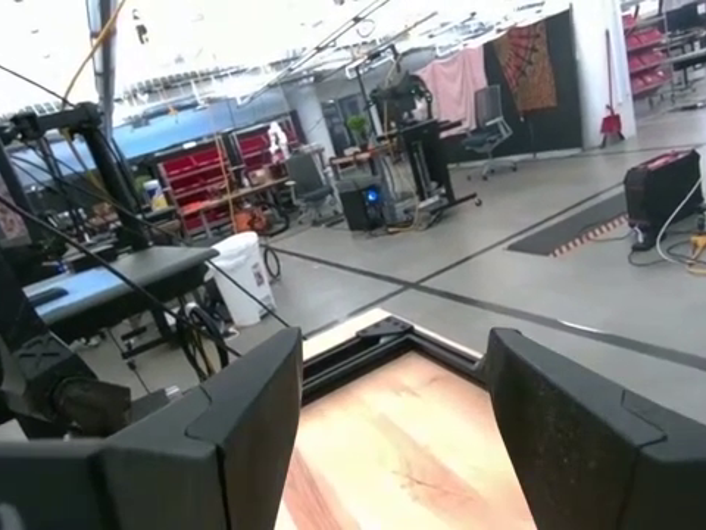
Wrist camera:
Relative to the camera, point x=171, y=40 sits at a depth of 4.86 m.
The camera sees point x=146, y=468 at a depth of 0.04 m.
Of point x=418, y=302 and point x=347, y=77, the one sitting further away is point x=347, y=77.
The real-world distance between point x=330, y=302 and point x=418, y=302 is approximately 0.72 m.
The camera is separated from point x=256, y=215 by 5.28 m.
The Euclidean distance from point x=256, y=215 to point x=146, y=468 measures 5.37 m.
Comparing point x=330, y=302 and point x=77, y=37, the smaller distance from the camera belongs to point x=330, y=302.
